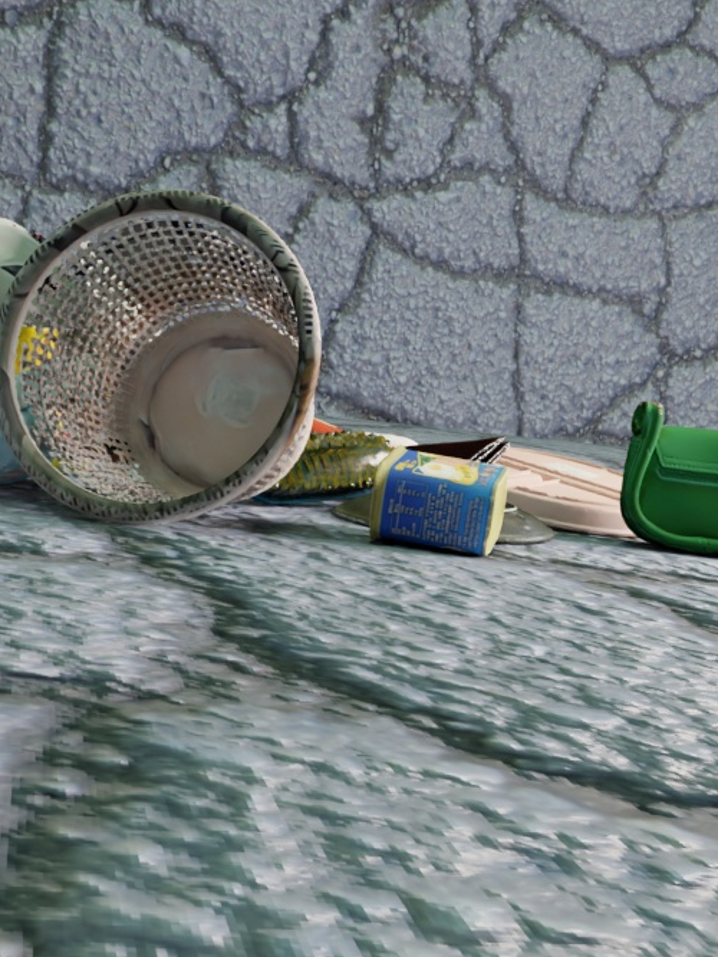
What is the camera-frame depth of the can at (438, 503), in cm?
92.8
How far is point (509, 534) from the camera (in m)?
1.040
